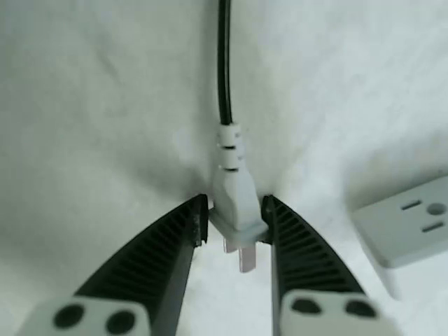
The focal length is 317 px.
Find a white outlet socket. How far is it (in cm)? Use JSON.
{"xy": [410, 228], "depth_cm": 10.2}
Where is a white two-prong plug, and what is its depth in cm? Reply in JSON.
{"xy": [237, 203], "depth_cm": 11.0}
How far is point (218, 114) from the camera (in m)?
0.106
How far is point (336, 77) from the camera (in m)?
0.099
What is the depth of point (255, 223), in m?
0.115
